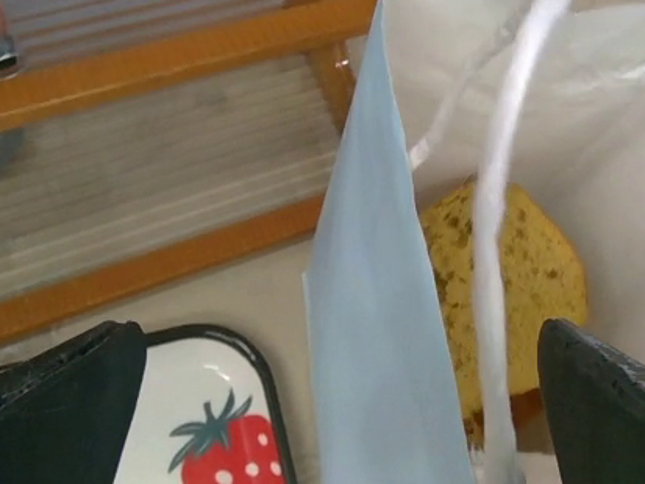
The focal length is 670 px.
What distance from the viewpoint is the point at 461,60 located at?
0.21 meters

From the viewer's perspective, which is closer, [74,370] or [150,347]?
[74,370]

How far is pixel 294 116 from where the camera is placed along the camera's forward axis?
1.534 ft

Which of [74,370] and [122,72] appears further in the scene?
[122,72]

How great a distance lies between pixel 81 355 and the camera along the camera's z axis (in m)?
0.12

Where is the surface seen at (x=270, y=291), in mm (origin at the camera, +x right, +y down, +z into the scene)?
(-31, 30, 423)

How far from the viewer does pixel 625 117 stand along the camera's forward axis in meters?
0.24

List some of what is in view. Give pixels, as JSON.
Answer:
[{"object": "bag", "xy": [380, 356]}, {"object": "white cord handle", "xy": [489, 263]}]

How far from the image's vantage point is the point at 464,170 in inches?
10.53

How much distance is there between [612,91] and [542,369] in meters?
0.12

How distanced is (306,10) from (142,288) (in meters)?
0.19

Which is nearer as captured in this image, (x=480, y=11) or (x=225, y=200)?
(x=480, y=11)

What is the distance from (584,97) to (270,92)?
0.921 ft

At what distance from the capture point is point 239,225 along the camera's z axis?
0.42m

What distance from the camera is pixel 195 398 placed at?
15.54 inches

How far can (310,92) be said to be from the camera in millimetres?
475

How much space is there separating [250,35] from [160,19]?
0.17 m

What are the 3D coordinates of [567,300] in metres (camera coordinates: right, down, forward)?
(0.097, 0.023, 0.260)
